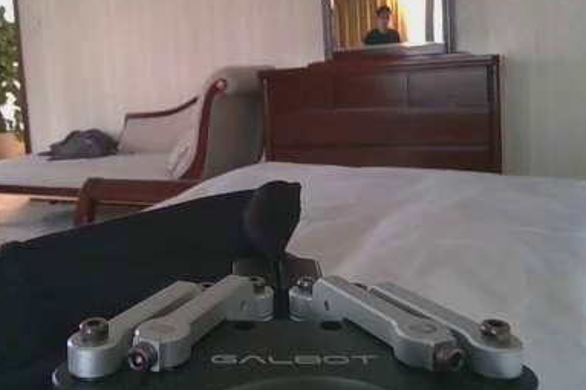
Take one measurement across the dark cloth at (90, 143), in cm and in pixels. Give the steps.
Actual span ~ 45.7 cm
Edges: (49, 147), (116, 141)
Span in pixels = sqrt((116 - 49)**2 + (147 - 141)**2) = 67 px
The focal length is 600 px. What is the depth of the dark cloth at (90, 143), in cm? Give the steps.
Distance = focal length * actual span / span in pixels = 600 * 45.7 / 67 = 409.3 cm
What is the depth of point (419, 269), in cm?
70.8
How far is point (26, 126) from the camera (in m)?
4.515
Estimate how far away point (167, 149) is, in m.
3.764
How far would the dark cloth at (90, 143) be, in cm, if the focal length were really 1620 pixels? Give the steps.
Distance = focal length * actual span / span in pixels = 1620 * 45.7 / 67 = 1105.0 cm
